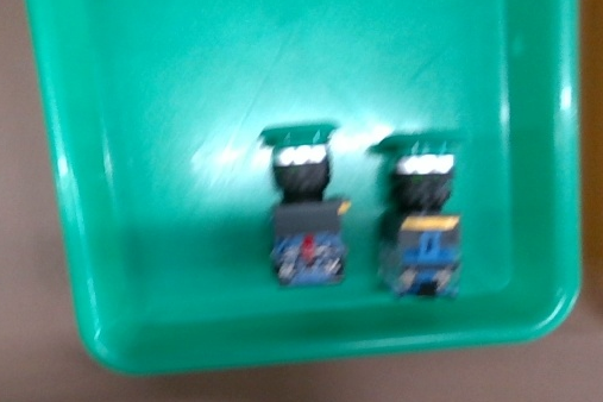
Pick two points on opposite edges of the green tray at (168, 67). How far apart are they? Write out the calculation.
Physical size ~ 25.2 cm
Edges: (54, 171), (577, 171)
Size in pixels = 577 - 54 = 523 px
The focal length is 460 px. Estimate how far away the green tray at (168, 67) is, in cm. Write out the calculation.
Distance = focal length * physical size / size in pixels = 460 * 25.2 / 523 = 22.2 cm
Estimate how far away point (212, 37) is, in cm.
23.8
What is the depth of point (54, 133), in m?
0.226
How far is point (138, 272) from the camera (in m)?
0.259
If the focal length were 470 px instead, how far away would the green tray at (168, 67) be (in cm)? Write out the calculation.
Distance = focal length * physical size / size in pixels = 470 * 25.2 / 523 = 22.6 cm
